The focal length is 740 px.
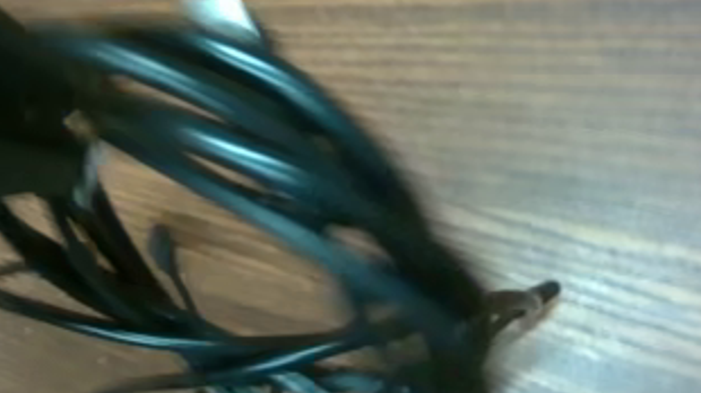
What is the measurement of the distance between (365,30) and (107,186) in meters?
0.16

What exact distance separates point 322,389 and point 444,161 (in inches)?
4.78

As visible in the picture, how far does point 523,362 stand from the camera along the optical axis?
1.042 ft

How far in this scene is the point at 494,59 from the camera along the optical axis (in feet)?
1.18

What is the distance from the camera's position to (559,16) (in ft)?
1.18

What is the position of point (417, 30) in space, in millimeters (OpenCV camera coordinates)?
(33, -82, 375)

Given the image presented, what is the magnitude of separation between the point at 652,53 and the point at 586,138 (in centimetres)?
4.9

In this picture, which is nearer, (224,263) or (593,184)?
(593,184)

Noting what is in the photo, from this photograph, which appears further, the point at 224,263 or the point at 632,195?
the point at 224,263

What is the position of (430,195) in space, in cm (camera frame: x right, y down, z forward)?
(3.7, 0.0, 34.9)

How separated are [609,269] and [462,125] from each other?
0.09m

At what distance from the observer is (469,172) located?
1.140 ft

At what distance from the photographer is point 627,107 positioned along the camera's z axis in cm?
33.8

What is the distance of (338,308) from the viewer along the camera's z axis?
13.54 inches

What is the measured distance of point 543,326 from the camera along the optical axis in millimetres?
320

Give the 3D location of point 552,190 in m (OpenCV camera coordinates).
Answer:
(0.090, -0.002, 0.335)

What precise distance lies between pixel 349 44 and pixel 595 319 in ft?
0.59

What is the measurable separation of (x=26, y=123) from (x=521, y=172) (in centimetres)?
25.7

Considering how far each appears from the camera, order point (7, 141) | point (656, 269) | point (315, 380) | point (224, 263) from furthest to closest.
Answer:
point (224, 263)
point (315, 380)
point (656, 269)
point (7, 141)

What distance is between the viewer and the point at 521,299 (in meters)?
0.33

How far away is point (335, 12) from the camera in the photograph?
1.279ft

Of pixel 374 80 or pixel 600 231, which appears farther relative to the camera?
pixel 374 80

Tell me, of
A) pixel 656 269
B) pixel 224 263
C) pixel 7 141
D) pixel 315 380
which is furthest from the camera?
pixel 224 263
